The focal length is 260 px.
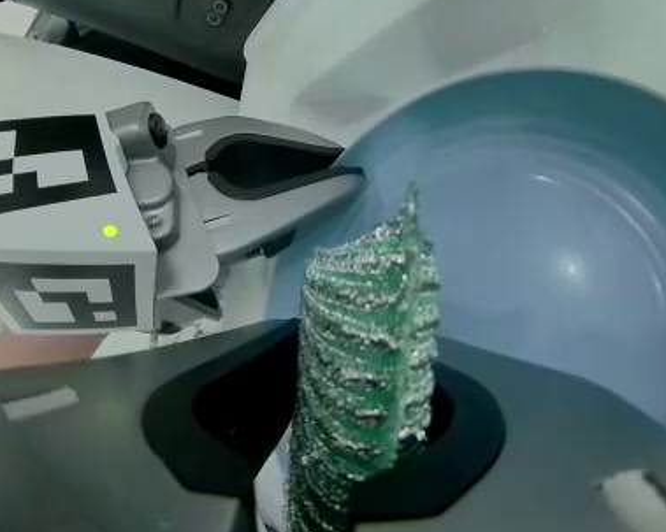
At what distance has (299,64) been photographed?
0.18 m

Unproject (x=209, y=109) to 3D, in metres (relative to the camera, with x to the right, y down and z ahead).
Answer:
(-0.217, -0.258, 0.378)

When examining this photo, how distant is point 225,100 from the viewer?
0.39 metres

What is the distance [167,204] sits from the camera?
9.6cm

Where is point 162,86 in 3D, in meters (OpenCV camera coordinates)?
(-0.282, -0.272, 0.319)

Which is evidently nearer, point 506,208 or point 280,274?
point 506,208

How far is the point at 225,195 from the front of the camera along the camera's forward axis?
12.0 centimetres

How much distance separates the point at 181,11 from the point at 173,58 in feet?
0.41

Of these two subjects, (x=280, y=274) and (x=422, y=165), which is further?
(x=280, y=274)

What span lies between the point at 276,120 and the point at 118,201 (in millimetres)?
170

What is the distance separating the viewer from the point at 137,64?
12.93 inches

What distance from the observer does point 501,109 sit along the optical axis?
0.322ft

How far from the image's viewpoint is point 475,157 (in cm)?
11.7

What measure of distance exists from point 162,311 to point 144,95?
0.41 meters

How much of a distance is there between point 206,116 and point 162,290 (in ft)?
1.35

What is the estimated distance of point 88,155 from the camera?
67 mm

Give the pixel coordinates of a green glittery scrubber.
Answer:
(366, 359)

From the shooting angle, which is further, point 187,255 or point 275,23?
point 275,23
